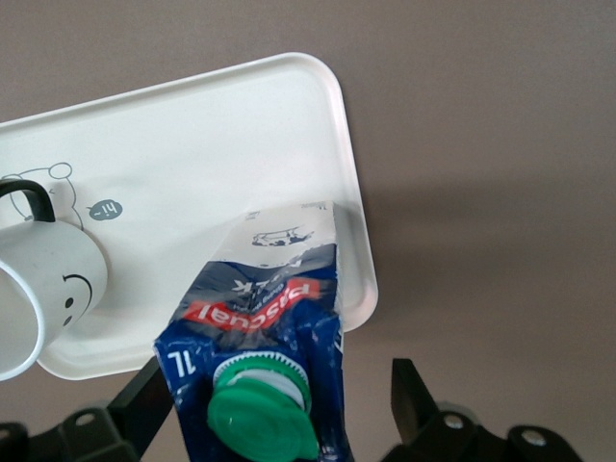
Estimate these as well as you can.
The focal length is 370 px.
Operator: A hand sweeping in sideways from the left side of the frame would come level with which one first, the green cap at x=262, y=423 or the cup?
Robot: the cup
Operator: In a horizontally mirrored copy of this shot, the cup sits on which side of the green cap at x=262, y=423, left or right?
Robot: right
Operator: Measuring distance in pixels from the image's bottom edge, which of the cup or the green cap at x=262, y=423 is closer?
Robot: the green cap
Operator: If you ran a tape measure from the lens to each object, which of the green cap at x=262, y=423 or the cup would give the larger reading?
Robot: the cup
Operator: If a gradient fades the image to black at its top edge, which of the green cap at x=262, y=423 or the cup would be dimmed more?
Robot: the cup
